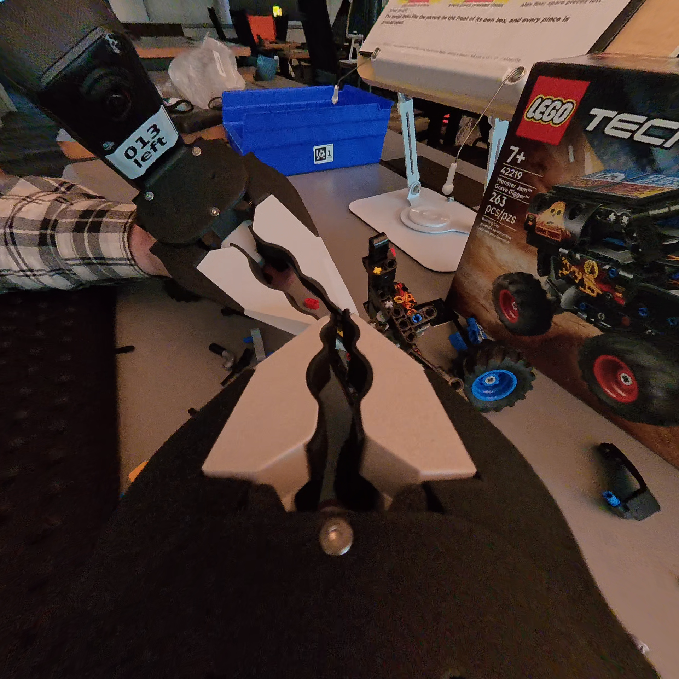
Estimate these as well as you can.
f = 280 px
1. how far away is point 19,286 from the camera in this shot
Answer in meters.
Around 0.269 meters.
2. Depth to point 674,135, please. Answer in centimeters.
Around 13.8 centimeters.
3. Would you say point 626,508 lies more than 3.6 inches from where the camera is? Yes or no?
Yes.
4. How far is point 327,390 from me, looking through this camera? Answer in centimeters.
Around 23.8 centimeters.
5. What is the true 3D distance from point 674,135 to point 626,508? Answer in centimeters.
Around 20.1 centimeters.
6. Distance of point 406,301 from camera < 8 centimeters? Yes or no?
No.
